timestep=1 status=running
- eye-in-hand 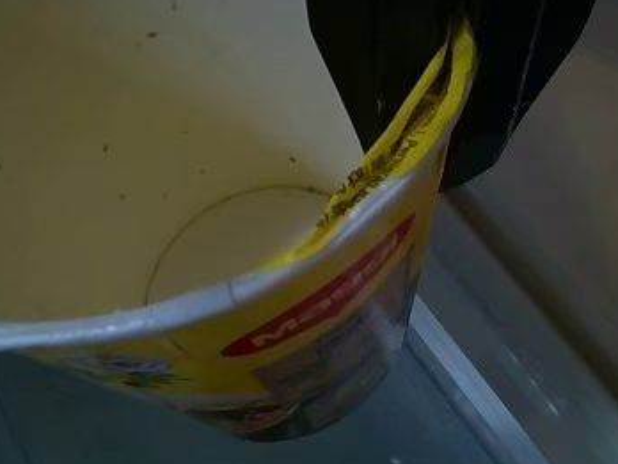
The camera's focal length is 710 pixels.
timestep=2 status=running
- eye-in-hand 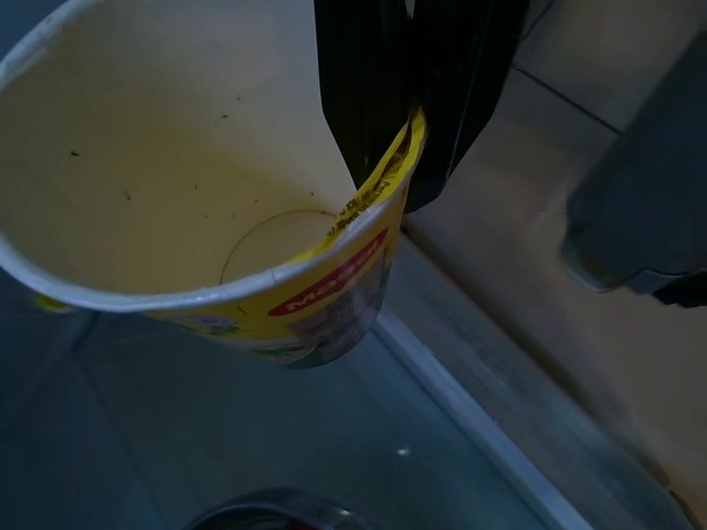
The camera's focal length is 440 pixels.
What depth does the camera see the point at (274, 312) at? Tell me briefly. It's about 67 mm away.
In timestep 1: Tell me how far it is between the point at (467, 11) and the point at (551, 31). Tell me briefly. About 9 mm.
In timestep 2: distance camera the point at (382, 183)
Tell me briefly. Depth: 61 mm.
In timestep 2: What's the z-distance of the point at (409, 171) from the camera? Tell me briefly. 63 mm, roughly.
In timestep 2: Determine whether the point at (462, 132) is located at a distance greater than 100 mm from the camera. nope
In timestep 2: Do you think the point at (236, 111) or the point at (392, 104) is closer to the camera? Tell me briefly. the point at (392, 104)
